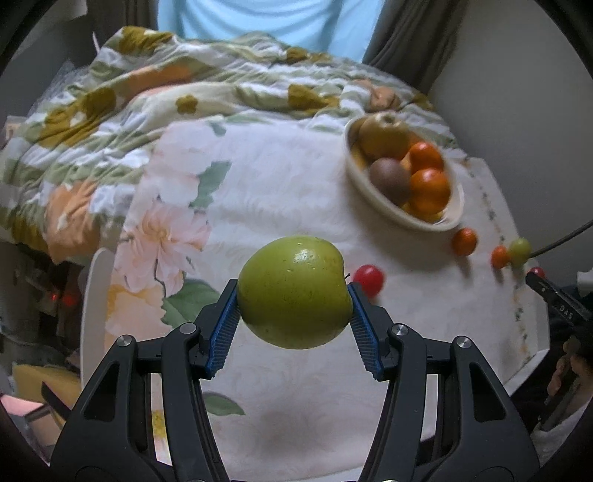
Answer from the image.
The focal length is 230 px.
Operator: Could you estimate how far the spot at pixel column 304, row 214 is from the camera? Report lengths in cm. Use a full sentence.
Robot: Measured from the camera, the spot at pixel column 304, row 214 is 23.6cm away.
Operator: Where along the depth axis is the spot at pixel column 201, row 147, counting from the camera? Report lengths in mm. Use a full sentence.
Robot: The distance from the camera to the spot at pixel column 201, row 147 is 253mm.
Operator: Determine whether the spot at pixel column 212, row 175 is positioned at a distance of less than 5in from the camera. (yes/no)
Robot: No.
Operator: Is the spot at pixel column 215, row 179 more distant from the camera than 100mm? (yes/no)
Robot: Yes.
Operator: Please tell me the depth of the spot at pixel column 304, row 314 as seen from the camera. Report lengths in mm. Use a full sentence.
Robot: The range from the camera to the spot at pixel column 304, row 314 is 81mm.
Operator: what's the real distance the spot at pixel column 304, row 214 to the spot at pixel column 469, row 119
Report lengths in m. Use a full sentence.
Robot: The estimated distance from the spot at pixel column 469, row 119 to the spot at pixel column 304, row 214 is 1.183m.
